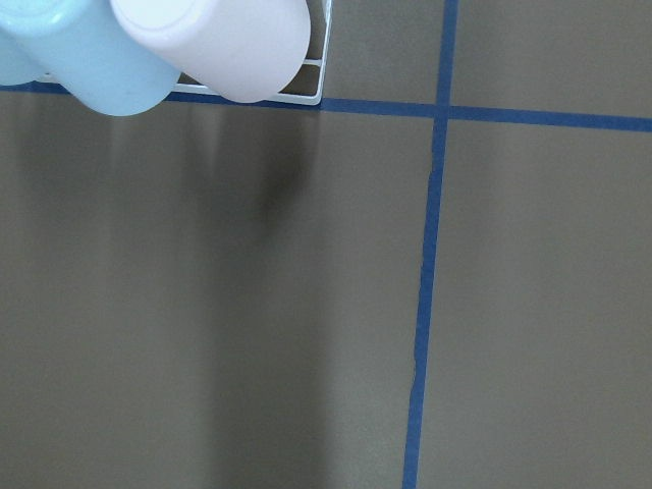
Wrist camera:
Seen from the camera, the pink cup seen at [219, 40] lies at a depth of 20.6cm.
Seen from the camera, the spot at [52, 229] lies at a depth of 36.2cm.
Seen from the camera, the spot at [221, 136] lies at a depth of 35.4cm.
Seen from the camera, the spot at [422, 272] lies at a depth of 34.2cm.
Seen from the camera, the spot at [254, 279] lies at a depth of 35.0cm.
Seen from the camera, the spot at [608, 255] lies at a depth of 33.3cm.
